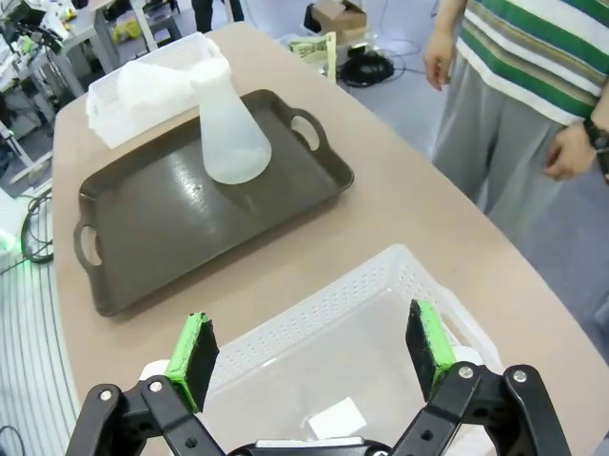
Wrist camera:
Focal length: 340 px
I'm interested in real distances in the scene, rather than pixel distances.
distance from the spot at [558, 213] to the spot at [58, 206]? A rough figure will do. Tell me briefly. Answer: The distance is about 196 centimeters.
Which one is less deep in the scene, the spot at [558, 213] or the spot at [58, 206]? Tell me briefly. Answer: The spot at [58, 206] is in front.
Which of the spot at [128, 55] and the spot at [447, 351] is at the front, depth-wise? Tell me briefly. Answer: The spot at [447, 351], it seems.
